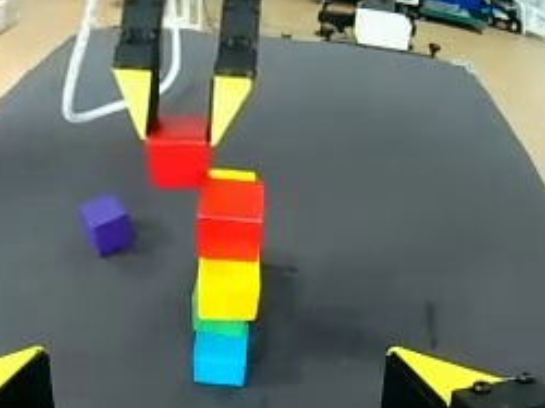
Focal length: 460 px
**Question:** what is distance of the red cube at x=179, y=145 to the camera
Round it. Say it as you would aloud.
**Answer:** twenty-three centimetres

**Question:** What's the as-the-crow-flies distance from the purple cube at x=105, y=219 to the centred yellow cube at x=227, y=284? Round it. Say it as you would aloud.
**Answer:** fifteen centimetres

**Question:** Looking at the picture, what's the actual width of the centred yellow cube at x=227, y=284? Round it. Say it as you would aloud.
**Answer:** three centimetres

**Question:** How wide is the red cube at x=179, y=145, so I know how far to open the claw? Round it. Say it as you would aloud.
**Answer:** three centimetres

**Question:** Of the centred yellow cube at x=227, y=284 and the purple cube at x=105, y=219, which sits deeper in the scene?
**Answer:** the purple cube

